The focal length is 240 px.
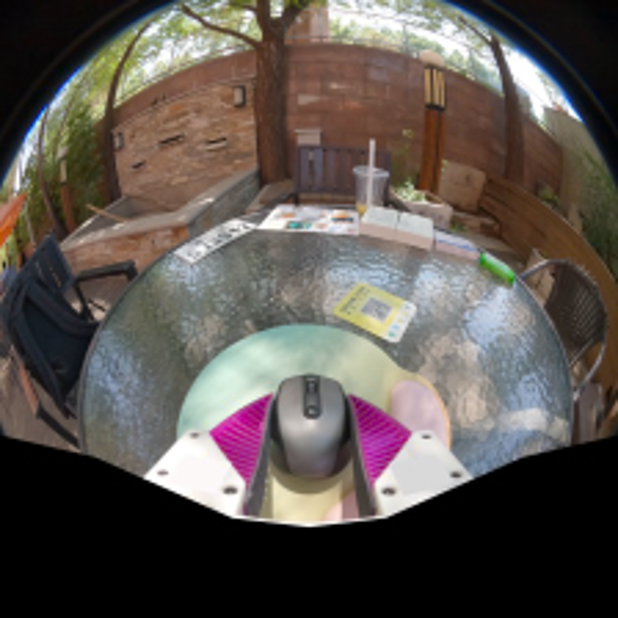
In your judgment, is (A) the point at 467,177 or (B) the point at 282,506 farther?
(A) the point at 467,177

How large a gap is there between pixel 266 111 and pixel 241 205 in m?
1.294

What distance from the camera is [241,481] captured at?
2.62 inches

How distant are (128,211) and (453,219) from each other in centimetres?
485.9

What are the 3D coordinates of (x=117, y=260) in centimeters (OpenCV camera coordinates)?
(-170.2, -42.0, 158.8)

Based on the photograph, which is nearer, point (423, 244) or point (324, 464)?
point (324, 464)

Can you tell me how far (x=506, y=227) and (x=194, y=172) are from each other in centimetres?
434.9

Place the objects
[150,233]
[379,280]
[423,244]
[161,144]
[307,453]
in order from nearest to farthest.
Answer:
[307,453] < [379,280] < [423,244] < [150,233] < [161,144]

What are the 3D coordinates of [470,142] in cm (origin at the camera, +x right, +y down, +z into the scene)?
(235.5, -243.0, 221.8)

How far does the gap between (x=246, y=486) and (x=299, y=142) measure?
3.286 m

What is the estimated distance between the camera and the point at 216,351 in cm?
25.3

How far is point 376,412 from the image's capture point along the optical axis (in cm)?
12.4

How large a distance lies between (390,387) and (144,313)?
341mm

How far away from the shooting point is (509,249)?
2.190m

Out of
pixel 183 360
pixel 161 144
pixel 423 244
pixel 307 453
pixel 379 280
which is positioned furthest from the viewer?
pixel 161 144

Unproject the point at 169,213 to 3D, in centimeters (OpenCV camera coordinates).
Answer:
(-107.2, -72.4, 152.3)

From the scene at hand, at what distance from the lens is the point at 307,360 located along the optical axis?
0.788ft

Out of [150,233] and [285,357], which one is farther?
[150,233]

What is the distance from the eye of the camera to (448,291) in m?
0.330

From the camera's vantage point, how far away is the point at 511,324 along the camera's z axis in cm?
27.3

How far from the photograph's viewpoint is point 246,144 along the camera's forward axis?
8.227 ft

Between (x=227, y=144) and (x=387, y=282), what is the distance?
3231 millimetres

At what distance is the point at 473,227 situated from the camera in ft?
8.038
